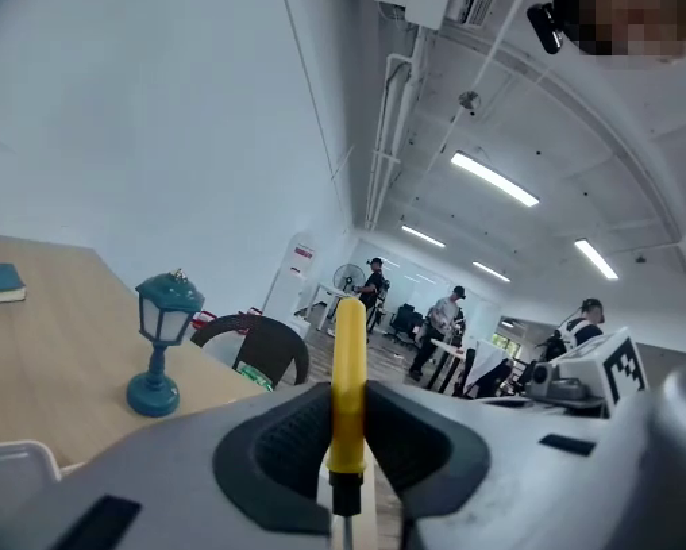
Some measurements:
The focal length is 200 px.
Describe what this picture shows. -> A gripper holds a yellow-handled screwdriver in a bright white-walled room, with a teal lantern on a table to the left and several people in the background.
which one closer to camera, the spot at 469,241 or the spot at 276,231? -> spot at 276,231
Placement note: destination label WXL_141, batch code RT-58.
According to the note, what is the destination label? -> The destination label is WXL_141.
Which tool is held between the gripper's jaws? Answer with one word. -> Screwdriver
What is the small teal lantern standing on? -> A light wooden table
How far back from the lens is the yellow handle seen at 347,373? In centimeters, please. Digits only. -> 10
